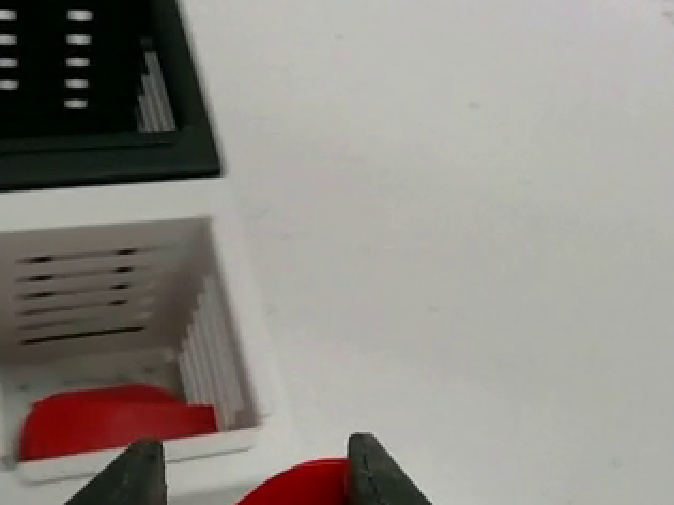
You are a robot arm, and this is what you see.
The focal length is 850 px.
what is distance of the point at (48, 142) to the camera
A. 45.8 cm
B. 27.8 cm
B.
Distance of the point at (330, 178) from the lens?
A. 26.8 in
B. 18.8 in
B.
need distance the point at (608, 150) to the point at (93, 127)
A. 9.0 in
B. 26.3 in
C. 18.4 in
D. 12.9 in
D.
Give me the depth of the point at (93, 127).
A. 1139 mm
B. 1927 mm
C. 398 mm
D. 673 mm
C.
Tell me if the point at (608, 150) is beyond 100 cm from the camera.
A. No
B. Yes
A.
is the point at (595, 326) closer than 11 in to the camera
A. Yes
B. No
B.
